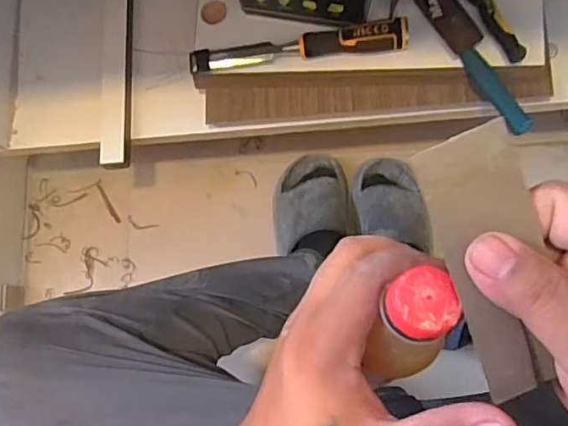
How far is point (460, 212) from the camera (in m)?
0.22
